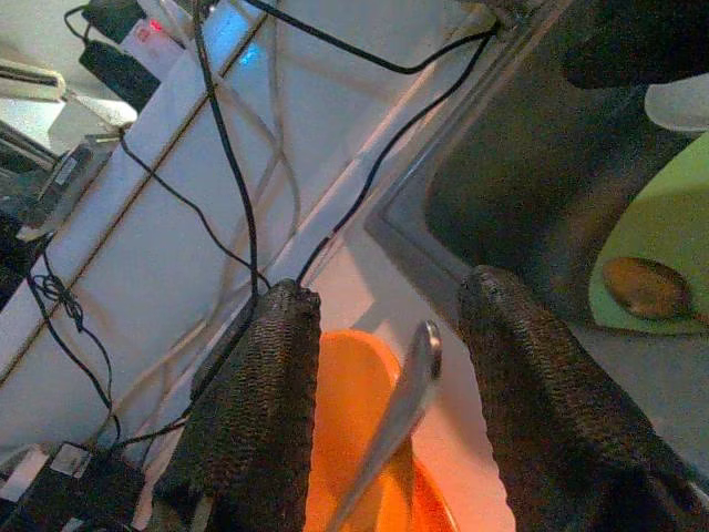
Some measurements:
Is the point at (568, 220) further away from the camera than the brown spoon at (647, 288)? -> Yep
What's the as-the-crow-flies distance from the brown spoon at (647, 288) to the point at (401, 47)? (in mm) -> 336 mm
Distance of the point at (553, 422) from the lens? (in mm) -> 62 mm
